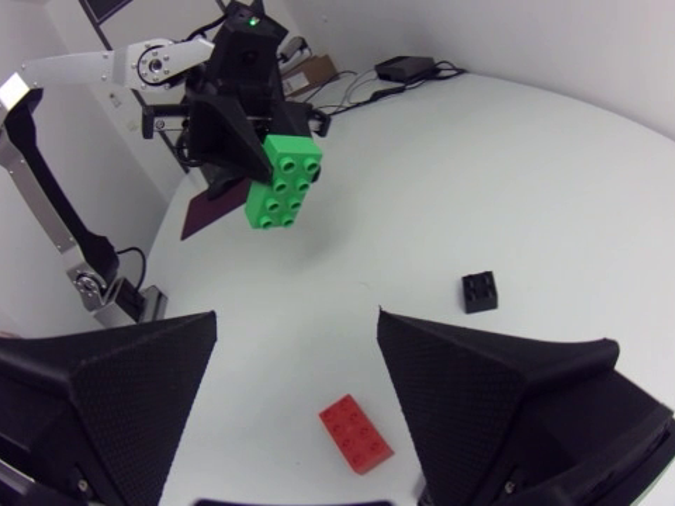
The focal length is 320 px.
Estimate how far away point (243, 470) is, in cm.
23.2
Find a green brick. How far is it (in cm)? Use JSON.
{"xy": [283, 183], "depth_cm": 19.0}
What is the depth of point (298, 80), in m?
2.09
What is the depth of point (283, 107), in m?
0.23
